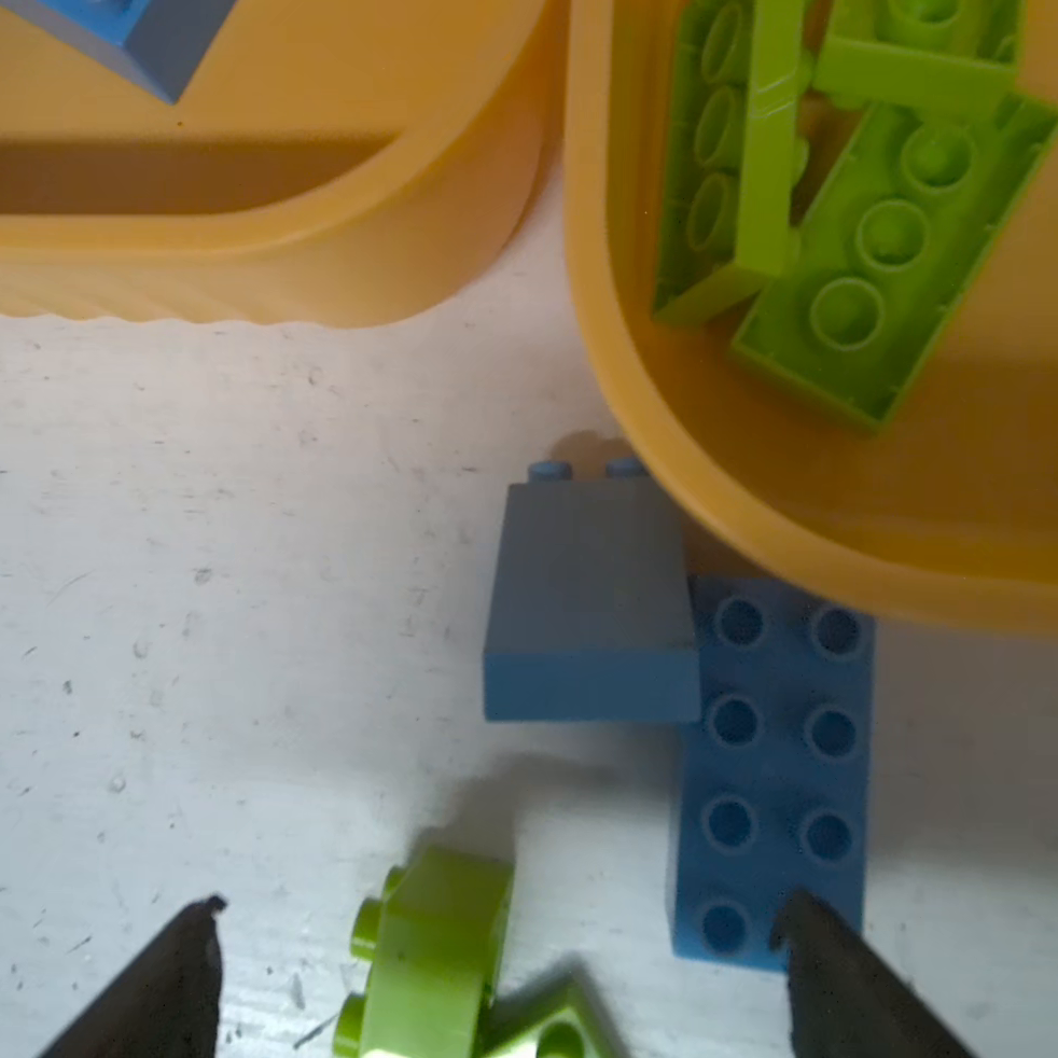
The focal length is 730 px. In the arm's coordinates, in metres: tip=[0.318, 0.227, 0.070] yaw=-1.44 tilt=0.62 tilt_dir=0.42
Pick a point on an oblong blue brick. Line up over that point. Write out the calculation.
Oblong blue brick: pixel (776, 773)
Going straight down, the gripper lands at: (556, 815)
Gap right in the image ≈ 0.041 m
Gap up in the image ≈ 0.014 m
Image right, in the arm's axes = (cos(yaw), sin(yaw)) = (cos(-1.44), sin(-1.44)) = (0.130, -0.991)
Image up, in the arm's axes = (-sin(yaw), cos(yaw)) = (0.991, 0.130)
Move = gap right · image right + gap up · image up = 0.041 · (0.130, -0.991) + 0.014 · (0.991, 0.130) = (0.019, -0.039) m
Target = tip + move = (0.318, 0.227) + (0.019, -0.039) = (0.337, 0.188) m
Length of the move = √(0.019² + (-0.039)²) = 0.043 m
Lined up before moving (within 0.02 m)? 0.043 ≥ 0.02, so no
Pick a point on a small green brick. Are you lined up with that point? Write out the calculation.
Small green brick: pixel (439, 952)
Going straight down, the gripper lands at: (556, 815)
Gap right in the image ≈ -0.016 m
Gap up in the image ≈ -0.014 m
Image right, in the arm's axes = (cos(yaw), sin(yaw)) = (cos(-1.44), sin(-1.44)) = (0.130, -0.991)
Image up, in the arm's axes = (-sin(yaw), cos(yaw)) = (0.991, 0.130)
Move = gap right · image right + gap up · image up = -0.016 · (0.130, -0.991) + (-0.014) · (0.991, 0.130) = (-0.016, 0.014) m
Target = tip + move = (0.318, 0.227) + (-0.016, 0.014) = (0.302, 0.241) m
Length of the move = √((-0.016)² + 0.014²) = 0.021 m
Lined up (within 0.02 m)? 0.021 ≥ 0.02, so no
